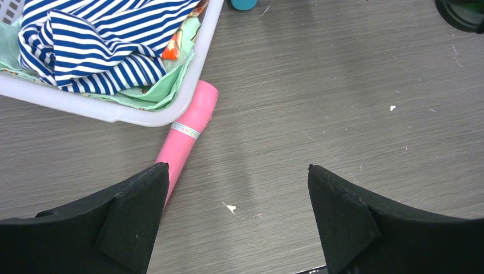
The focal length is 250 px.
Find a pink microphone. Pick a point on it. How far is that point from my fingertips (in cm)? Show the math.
Where the fingertips would meet: pixel (237, 168), depth ≈ 14.9 cm
Pink microphone: pixel (185, 137), depth ≈ 29.6 cm
Ahead = object depth − fingertip depth = 29.6 − 14.9 = 14.7 cm
Right of the fingertips ≈ -6.6 cm
Down from the fingertips ≈ -1.9 cm
Straight-line distance = √(ahead² + right² + down²) = √(14.7² + (-6.6)² + (-1.9)²) = 16.2 cm
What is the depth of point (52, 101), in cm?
22.0
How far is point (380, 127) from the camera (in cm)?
35.9
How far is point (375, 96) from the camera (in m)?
0.366
